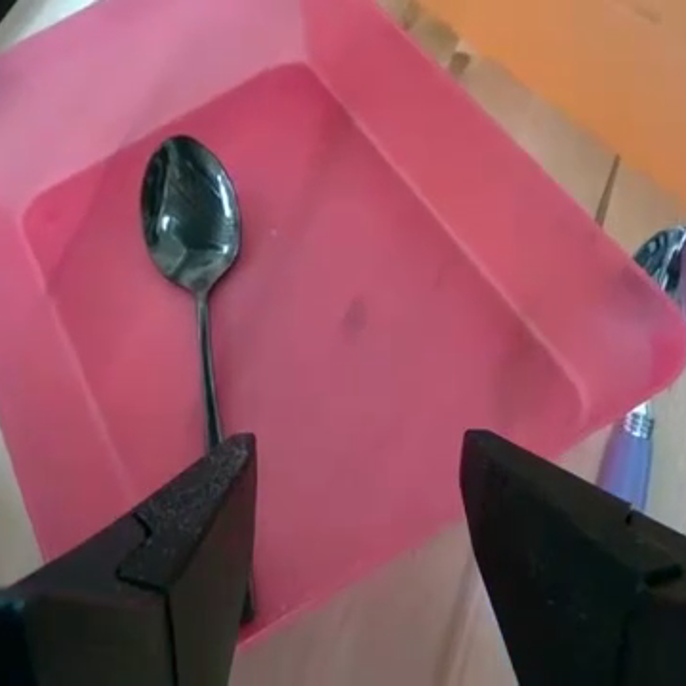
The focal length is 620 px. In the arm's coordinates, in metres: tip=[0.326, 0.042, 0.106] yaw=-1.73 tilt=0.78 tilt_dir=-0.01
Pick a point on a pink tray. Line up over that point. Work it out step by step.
Pink tray: at (433, 303)
Spot straight below the gripper: (386, 541)
Offset right in the image ≈ 0.025 m
Offset up in the image ≈ 0.093 m
Image right, in the arm's axes = (cos(yaw), sin(yaw)) = (cos(-1.73), sin(-1.73)) = (-0.159, -0.987)
Image up, in the arm's axes = (-sin(yaw), cos(yaw)) = (0.987, -0.159)
Move = offset right × image right + offset up × image up = 0.025 × (-0.159, -0.987) + 0.093 × (0.987, -0.159) = (0.088, -0.039) m
Goal = tip + move = (0.326, 0.042) + (0.088, -0.039) = (0.414, 0.003) m
Distance to move = √(0.088² + (-0.039)²) = 0.096 m
Lined up before the move (within 0.02 m)? 0.096 ≥ 0.02, so no
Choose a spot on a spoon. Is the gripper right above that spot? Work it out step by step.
Spoon: at (673, 256)
Spot straight below the gripper: (386, 541)
Offset right in the image ≈ 0.110 m
Offset up in the image ≈ 0.094 m
Image right, in the arm's axes = (cos(yaw), sin(yaw)) = (cos(-1.73), sin(-1.73)) = (-0.159, -0.987)
Image up, in the arm's axes = (-sin(yaw), cos(yaw)) = (0.987, -0.159)
Move = offset right × image right + offset up × image up = 0.110 × (-0.159, -0.987) + 0.094 × (0.987, -0.159) = (0.075, -0.124) m
Goal = tip + move = (0.326, 0.042) + (0.075, -0.124) = (0.401, -0.082) m
Distance to move = √(0.075² + (-0.124)²) = 0.145 m
Lined up (within 0.02 m)? 0.145 ≥ 0.02, so no
